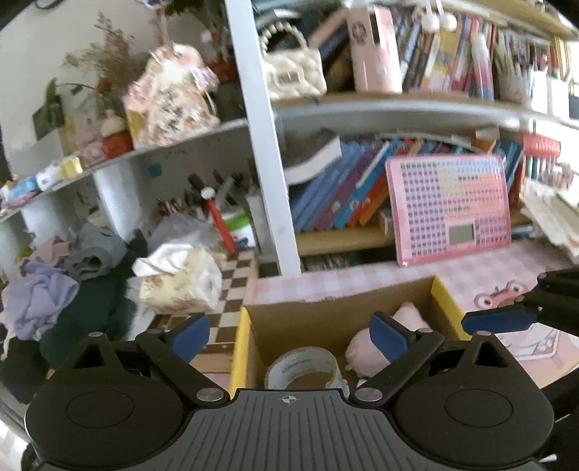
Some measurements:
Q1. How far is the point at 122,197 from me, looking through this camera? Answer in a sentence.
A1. I'd estimate 60.3 cm.

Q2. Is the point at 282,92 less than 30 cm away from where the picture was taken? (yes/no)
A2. no

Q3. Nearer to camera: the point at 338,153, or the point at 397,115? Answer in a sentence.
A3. It's the point at 338,153.

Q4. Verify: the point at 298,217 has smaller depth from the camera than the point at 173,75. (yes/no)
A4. no

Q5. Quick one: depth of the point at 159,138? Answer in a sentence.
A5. I'd say 39.9 cm.

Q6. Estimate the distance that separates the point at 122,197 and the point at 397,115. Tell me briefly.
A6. Just about 75.8 cm.

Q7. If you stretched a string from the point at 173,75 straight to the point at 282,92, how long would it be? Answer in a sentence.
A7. My estimate is 19.2 cm.

